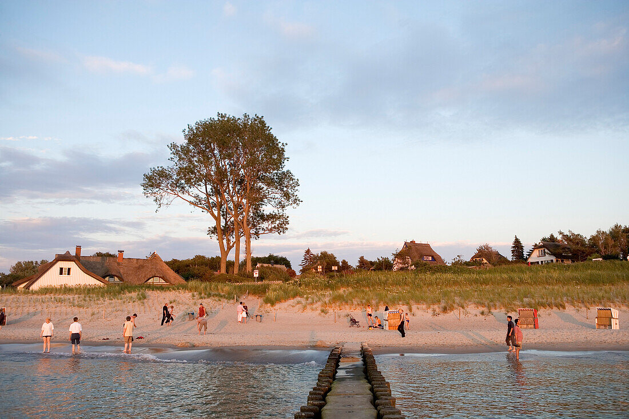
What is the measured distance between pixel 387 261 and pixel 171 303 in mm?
41457

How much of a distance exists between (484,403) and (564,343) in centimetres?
1309

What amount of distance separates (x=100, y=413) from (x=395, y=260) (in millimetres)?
65119

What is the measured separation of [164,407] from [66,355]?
12.0 metres

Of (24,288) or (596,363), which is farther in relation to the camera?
(24,288)

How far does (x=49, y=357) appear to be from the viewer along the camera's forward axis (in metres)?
20.9

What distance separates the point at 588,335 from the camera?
77.4ft

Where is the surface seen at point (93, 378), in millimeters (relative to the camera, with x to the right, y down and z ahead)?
(-7808, 5959, 16250)

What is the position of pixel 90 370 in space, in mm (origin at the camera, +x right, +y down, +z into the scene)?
(-8624, 6190, 17719)

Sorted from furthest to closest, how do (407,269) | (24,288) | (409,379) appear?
(407,269) > (24,288) > (409,379)

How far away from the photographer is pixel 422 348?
22.0 meters

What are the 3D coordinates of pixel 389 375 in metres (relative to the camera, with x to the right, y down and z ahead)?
(2.54, 5.64, 15.65)

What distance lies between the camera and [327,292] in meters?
35.2

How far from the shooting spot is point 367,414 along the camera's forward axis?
1001cm

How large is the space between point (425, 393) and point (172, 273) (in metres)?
49.3

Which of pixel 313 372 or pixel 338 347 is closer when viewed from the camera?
pixel 313 372

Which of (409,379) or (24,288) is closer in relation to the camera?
(409,379)

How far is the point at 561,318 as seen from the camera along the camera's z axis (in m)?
27.9

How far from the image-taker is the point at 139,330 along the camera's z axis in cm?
2867

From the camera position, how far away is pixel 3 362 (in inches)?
770

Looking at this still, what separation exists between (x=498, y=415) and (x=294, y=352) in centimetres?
1176

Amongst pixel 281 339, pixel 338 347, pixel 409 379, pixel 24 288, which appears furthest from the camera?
pixel 24 288

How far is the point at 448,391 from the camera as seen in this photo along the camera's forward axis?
13.3 metres
